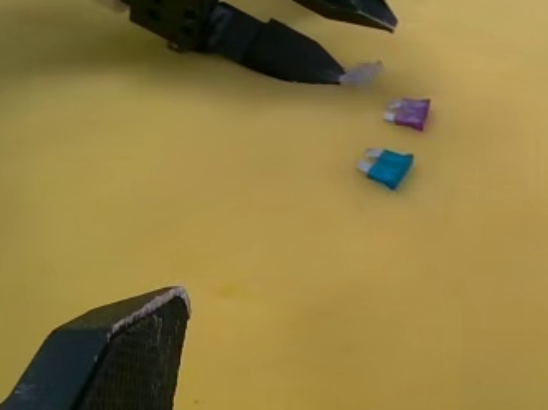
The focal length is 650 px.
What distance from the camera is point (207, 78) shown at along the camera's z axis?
0.930ft

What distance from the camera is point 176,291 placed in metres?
0.10

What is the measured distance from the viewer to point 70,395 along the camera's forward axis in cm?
6.6

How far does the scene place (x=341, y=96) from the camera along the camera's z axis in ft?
0.91

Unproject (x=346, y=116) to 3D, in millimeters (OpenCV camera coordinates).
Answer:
(30, -36, 269)

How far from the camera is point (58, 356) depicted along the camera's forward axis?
7.2 cm

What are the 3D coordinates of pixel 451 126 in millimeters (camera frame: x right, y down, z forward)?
(74, -33, 267)

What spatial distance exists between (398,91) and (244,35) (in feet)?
0.23

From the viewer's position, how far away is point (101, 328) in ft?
0.25

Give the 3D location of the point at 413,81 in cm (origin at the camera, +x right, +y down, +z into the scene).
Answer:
(6.2, -5.5, 28.7)

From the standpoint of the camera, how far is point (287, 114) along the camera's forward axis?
0.27 m

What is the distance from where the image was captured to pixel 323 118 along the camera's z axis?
0.878 feet

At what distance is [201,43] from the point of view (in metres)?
0.29
